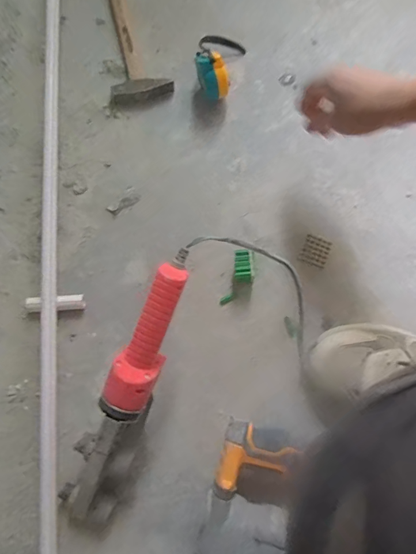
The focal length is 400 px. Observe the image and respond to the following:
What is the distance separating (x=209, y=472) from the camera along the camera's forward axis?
1.741ft

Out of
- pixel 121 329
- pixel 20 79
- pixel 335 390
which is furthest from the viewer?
pixel 20 79

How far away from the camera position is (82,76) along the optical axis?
66.3 centimetres

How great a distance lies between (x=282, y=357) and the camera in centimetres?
56.8

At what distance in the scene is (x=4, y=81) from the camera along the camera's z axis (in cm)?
60.4

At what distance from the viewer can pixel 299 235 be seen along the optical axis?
60.3 cm

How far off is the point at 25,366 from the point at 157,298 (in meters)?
0.276

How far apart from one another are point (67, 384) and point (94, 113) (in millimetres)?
424

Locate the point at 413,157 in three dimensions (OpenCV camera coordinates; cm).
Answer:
(31.9, -18.5, 61.9)

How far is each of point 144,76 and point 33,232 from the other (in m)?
0.316

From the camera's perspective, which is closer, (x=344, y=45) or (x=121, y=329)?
(x=121, y=329)

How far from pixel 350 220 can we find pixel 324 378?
244 mm

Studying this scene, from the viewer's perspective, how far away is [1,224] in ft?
1.863

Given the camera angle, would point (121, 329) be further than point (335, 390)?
Yes

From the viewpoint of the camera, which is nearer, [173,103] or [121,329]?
[121,329]

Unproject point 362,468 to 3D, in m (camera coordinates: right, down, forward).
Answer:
(0.062, 0.077, 0.160)

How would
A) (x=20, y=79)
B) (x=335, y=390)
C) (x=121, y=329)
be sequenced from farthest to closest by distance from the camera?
1. (x=20, y=79)
2. (x=121, y=329)
3. (x=335, y=390)

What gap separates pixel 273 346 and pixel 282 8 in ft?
1.864

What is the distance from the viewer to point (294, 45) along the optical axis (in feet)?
2.214

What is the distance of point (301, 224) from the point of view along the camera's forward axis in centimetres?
60.6

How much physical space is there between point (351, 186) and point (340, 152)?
56 mm

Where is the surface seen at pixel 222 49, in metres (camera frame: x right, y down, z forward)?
(0.023, -0.370, 0.651)

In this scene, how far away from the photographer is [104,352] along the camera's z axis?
56.0 centimetres
